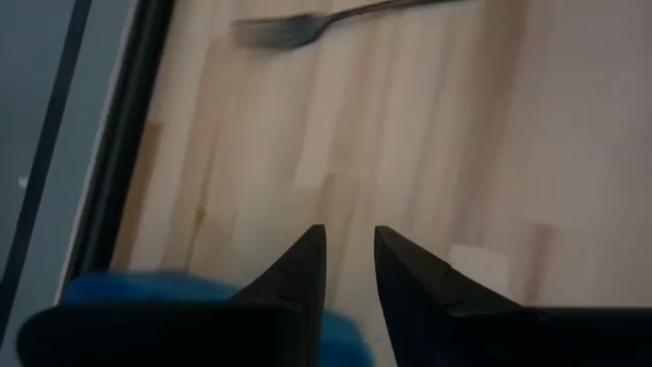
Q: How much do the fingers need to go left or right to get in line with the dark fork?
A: Probably 4.3cm left.
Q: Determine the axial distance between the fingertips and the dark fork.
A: Looks like 18.6cm.
